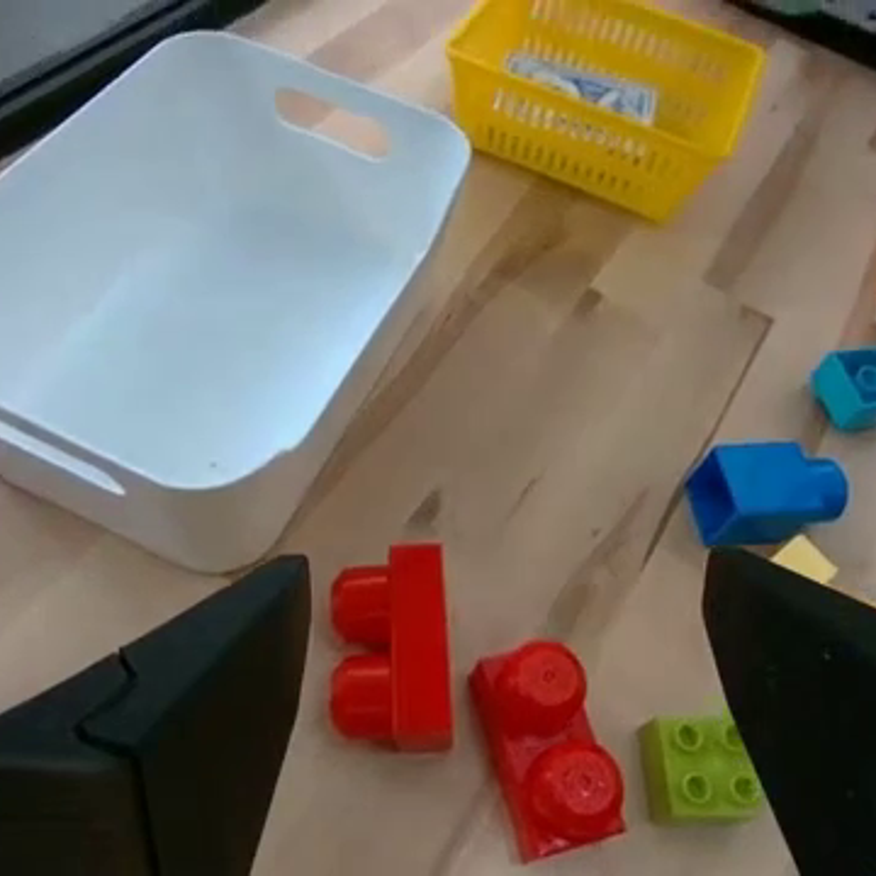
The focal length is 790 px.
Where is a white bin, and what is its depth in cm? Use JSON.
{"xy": [147, 312], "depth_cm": 34.5}
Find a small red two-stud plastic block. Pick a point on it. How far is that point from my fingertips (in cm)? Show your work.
Where the fingertips would meet: at (510, 584), depth ≈ 11.0 cm
Small red two-stud plastic block: at (558, 770), depth ≈ 23.7 cm
Ahead = object depth - fingertip depth = 23.7 - 11.0 = 12.7 cm
Right of the fingertips ≈ 2.6 cm
Down from the fingertips ≈ 7.8 cm
Distance = √(ahead² + right² + down²) = √(12.7² + 2.6² + 7.8²) = 15.1 cm
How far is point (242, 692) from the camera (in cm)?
8.0
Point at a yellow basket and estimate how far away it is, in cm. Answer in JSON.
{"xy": [633, 161], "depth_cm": 39.4}
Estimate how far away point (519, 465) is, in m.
0.333
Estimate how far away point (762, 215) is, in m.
0.446
